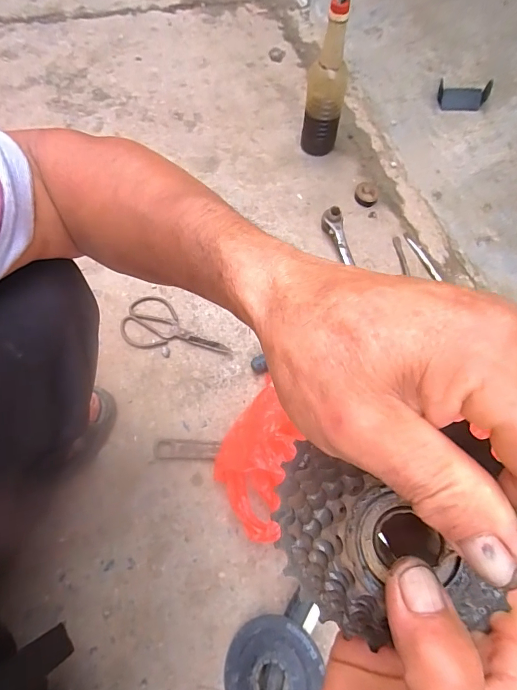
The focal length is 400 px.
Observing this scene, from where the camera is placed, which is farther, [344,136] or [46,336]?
[344,136]

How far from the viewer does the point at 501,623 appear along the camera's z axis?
16.8 cm

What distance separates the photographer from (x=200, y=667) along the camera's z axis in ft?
1.710

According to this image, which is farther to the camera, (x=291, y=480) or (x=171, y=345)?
(x=171, y=345)

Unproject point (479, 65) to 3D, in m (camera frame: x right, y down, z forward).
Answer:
(0.497, -0.628, 0.898)

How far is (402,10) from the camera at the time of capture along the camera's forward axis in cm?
103.2

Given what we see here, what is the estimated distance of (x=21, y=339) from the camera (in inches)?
9.98

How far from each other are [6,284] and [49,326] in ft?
0.114

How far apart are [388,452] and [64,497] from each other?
60.0 cm

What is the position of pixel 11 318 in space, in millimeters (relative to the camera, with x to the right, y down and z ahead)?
(-154, -16, 249)

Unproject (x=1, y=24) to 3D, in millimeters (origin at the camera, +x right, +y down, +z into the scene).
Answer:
(-687, -855, 1067)

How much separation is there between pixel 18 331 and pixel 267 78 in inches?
40.86

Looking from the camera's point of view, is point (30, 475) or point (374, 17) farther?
point (374, 17)

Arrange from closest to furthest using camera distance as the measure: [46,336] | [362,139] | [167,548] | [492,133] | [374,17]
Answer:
[46,336], [167,548], [492,133], [362,139], [374,17]

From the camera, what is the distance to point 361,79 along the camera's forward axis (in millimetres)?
1006

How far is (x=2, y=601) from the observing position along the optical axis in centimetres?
54.0

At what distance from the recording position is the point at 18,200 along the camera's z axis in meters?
0.235

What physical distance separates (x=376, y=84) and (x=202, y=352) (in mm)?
819

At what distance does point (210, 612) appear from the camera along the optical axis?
54.6cm

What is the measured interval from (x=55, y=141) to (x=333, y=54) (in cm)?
66.6

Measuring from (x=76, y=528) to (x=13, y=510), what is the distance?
0.094m

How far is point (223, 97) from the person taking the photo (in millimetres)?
986

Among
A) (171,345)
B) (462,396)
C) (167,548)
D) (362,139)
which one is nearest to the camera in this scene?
(462,396)
